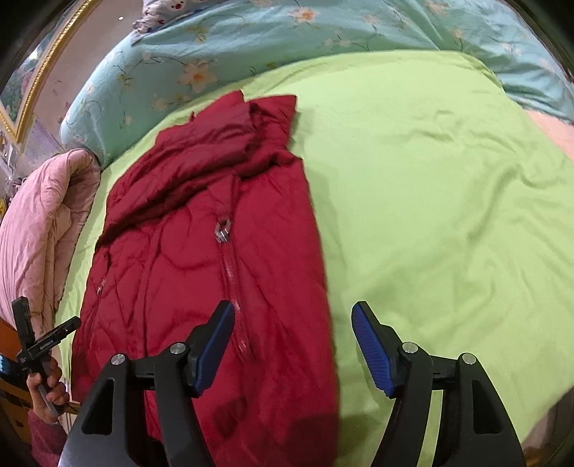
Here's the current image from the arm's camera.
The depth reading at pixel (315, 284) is fifteen centimetres.
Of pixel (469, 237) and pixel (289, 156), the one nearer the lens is pixel (469, 237).
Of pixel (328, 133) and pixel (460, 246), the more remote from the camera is pixel (328, 133).
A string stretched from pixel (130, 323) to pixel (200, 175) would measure twenty-three centimetres.
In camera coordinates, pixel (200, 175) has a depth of twenty-seven centimetres.
